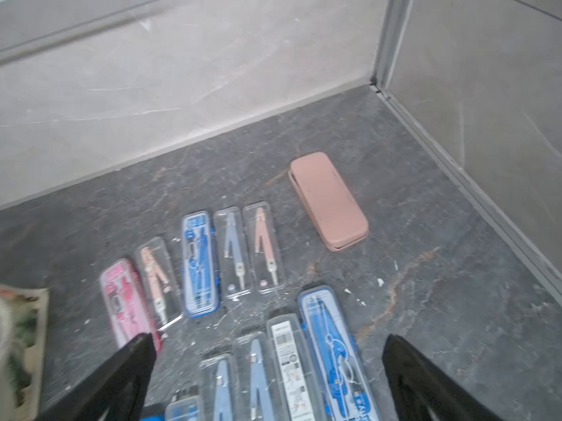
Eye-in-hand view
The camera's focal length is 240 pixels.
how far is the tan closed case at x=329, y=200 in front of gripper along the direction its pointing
0.287 meters
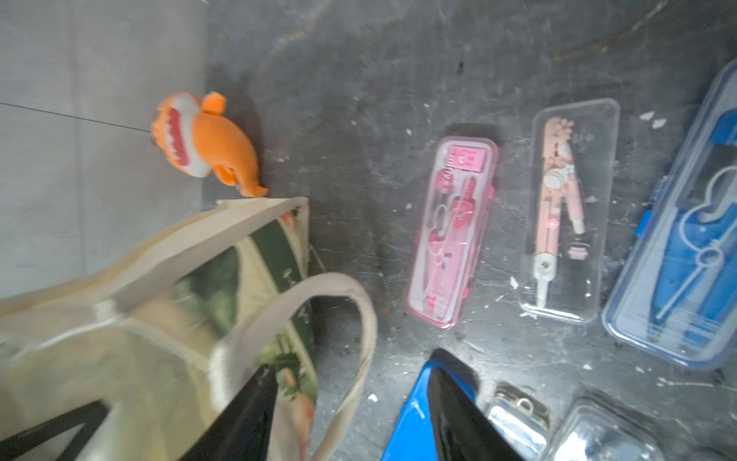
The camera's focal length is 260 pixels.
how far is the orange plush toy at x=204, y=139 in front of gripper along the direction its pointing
0.320 meters
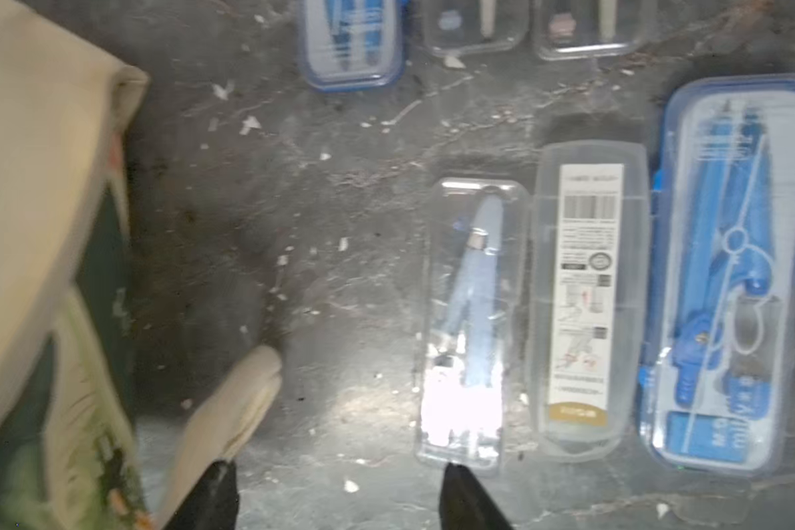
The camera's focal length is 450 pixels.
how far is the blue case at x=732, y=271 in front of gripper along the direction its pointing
0.100 meters
